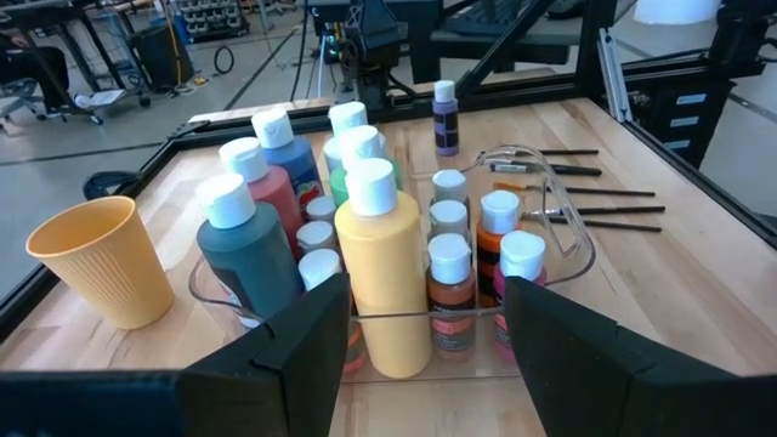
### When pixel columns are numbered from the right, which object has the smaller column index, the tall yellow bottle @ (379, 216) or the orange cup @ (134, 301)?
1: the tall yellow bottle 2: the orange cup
1

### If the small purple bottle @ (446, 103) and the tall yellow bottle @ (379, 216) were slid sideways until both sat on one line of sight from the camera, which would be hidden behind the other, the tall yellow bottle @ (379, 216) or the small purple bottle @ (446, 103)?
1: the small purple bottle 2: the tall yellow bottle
1

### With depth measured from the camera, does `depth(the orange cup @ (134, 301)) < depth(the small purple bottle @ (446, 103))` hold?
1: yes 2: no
1

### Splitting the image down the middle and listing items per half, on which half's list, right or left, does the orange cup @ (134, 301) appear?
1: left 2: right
1

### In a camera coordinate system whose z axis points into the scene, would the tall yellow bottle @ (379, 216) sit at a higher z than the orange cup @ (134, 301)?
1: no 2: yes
1

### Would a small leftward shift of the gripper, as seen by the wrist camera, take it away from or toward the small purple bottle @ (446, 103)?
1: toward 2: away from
2

